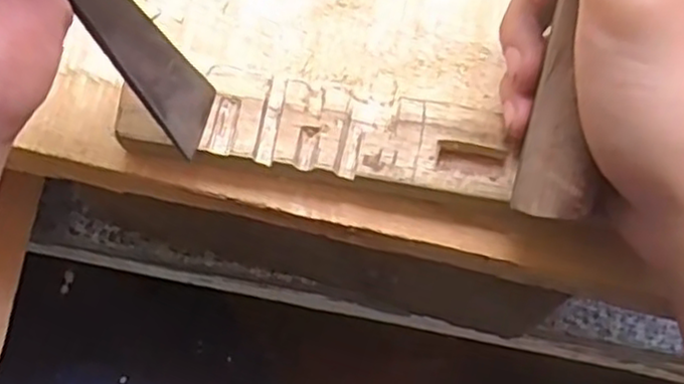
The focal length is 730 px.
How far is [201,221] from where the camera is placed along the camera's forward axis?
0.397m

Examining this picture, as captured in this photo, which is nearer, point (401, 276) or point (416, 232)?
point (416, 232)

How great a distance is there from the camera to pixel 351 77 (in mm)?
279

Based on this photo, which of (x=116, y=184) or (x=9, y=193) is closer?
(x=116, y=184)

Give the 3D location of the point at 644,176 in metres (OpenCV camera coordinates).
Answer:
(0.079, -0.004, 0.192)

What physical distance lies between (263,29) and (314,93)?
0.044m

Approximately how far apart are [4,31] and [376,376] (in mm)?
865

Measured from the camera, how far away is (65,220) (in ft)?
1.346

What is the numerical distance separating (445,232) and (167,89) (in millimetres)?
107

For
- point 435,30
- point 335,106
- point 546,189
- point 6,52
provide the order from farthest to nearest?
1. point 435,30
2. point 335,106
3. point 546,189
4. point 6,52

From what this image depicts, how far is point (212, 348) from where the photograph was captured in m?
0.475

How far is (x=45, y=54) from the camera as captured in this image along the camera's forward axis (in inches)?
7.34

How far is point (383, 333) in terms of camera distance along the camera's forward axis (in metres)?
0.983

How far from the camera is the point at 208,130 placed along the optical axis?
25.2 centimetres

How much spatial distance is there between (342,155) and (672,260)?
0.109 metres

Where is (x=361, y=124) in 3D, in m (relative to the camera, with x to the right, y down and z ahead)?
(0.007, -0.024, 0.257)

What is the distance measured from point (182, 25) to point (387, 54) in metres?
0.081

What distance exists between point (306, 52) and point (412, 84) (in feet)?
0.141

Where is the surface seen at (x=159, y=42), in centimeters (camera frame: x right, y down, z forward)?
(-5.7, -4.6, 22.6)

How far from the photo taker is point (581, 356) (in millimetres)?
437

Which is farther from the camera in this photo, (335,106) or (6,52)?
(335,106)

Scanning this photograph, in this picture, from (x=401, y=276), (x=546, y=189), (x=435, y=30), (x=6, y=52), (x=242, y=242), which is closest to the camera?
(x=6, y=52)

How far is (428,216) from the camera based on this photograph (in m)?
0.262
